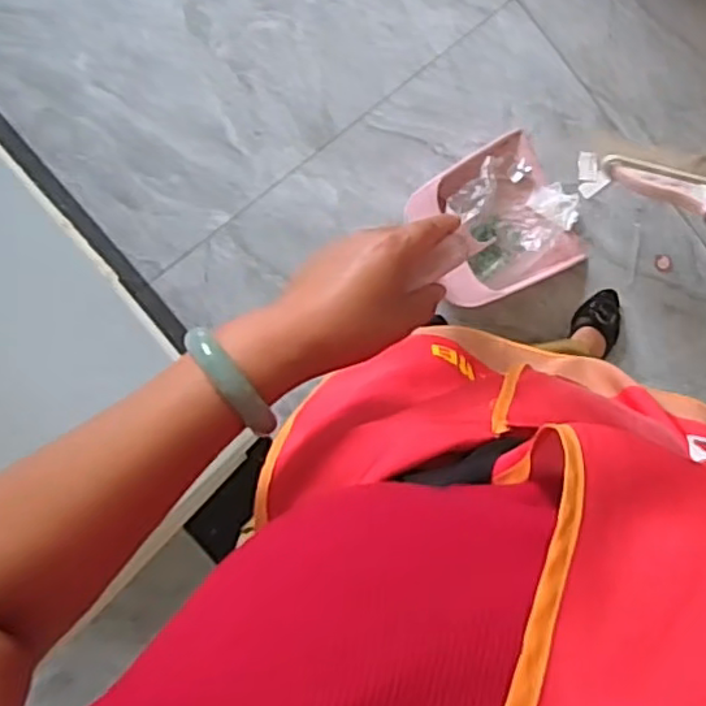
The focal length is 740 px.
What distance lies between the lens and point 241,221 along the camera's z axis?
135.2cm

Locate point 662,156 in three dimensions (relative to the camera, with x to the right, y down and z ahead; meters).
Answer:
(0.509, -0.325, 1.117)

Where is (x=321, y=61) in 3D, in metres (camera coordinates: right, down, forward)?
(-0.043, -0.511, 1.294)

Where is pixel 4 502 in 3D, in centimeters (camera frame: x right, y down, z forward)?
(-13.0, 5.6, 34.2)

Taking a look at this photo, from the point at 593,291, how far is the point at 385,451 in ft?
3.283

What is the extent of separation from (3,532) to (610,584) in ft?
0.782

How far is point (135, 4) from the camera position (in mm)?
1337

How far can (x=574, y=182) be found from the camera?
4.135 feet

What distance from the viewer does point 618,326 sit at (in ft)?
4.156

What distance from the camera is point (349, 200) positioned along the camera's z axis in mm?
1324

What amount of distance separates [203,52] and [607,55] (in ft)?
2.321

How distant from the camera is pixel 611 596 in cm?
21.8

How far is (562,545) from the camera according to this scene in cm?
22.2

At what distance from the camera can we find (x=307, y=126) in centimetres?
131.4

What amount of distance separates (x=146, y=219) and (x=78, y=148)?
0.164m

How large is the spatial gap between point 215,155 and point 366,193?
26.5cm

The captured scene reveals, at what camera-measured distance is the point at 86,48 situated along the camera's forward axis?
136.4 cm
